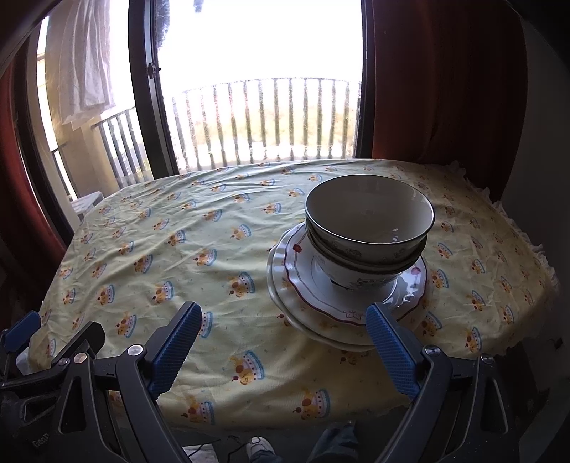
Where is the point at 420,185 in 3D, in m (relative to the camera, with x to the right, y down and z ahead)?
(0.370, -0.159, 0.491)

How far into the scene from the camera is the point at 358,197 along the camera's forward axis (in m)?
0.23

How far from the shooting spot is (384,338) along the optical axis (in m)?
0.09

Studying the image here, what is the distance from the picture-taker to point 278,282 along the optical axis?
238 millimetres

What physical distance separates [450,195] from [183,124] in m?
0.89

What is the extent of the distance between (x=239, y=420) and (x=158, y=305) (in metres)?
0.18

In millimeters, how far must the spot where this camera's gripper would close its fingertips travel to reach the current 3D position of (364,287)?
104

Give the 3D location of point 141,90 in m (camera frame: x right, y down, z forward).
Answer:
(-0.458, -0.495, 0.464)

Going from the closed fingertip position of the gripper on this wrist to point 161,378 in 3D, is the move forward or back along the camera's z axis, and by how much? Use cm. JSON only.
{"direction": "back", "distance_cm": 6.8}

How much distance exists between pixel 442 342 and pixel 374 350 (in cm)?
9.9

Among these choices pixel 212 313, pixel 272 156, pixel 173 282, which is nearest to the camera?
pixel 212 313

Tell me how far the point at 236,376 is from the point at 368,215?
226 millimetres

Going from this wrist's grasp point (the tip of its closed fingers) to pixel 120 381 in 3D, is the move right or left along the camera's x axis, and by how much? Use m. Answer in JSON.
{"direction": "left", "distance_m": 0.055}

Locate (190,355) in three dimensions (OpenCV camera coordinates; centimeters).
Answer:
(-10.6, 12.6, 21.0)

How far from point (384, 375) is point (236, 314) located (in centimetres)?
18.5

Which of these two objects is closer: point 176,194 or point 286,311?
point 286,311

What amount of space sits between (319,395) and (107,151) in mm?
2860

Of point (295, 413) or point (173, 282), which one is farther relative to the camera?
point (173, 282)

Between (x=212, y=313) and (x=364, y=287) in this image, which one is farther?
(x=212, y=313)

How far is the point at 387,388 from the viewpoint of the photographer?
0.570 feet

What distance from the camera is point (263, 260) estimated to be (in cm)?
31.6

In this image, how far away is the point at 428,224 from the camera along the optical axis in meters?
0.16

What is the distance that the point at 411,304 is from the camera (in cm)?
19.5

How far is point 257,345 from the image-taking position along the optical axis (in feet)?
0.73

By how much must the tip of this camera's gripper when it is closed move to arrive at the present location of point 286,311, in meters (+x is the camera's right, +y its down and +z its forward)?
(0.002, 0.031, 0.085)

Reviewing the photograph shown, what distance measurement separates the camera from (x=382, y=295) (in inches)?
8.99

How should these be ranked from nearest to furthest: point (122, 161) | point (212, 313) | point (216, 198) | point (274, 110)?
point (212, 313), point (216, 198), point (274, 110), point (122, 161)
